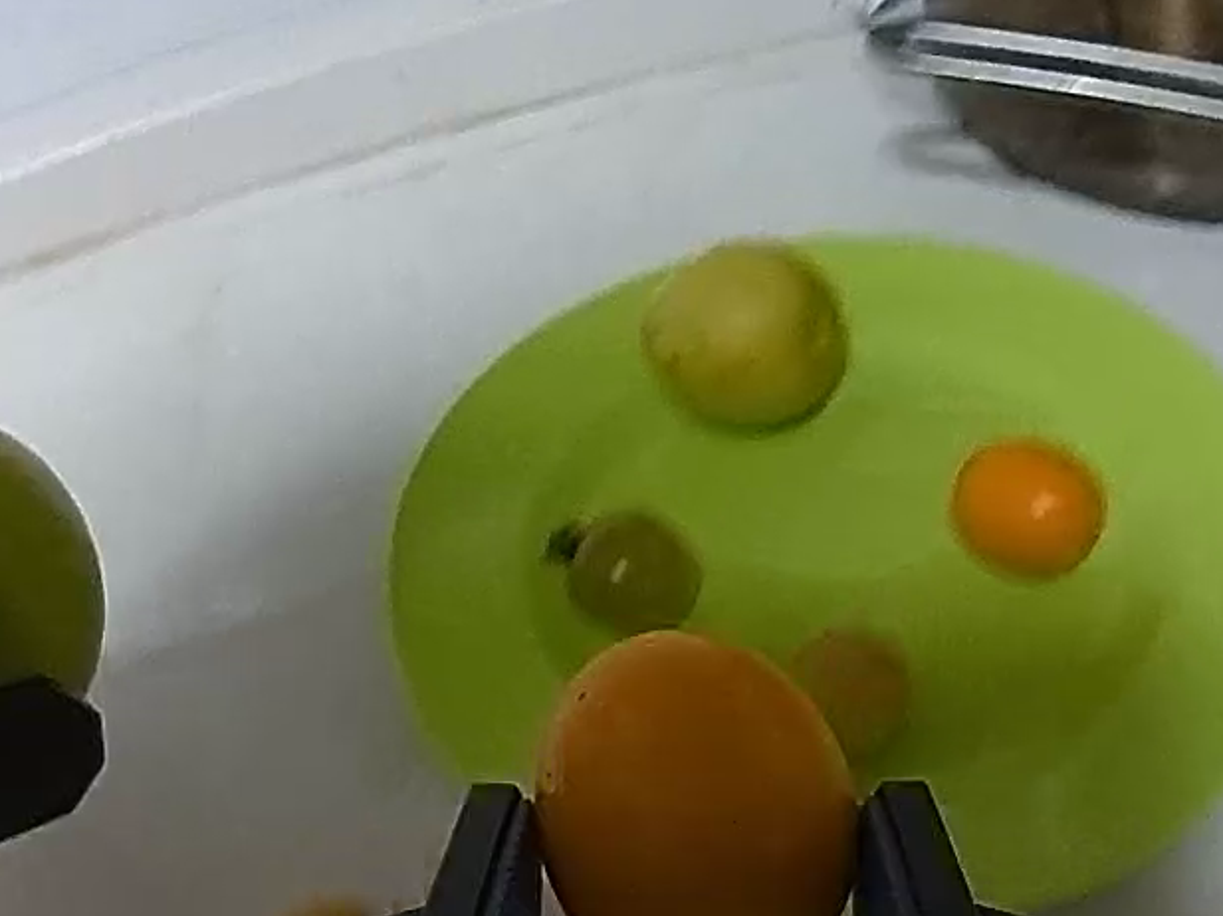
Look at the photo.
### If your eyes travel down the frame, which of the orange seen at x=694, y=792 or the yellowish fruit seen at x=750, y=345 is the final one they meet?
the orange

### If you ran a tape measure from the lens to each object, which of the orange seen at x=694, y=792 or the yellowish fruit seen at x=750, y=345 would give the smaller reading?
the orange

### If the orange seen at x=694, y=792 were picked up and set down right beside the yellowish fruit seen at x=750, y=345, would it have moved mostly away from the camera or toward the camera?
away from the camera

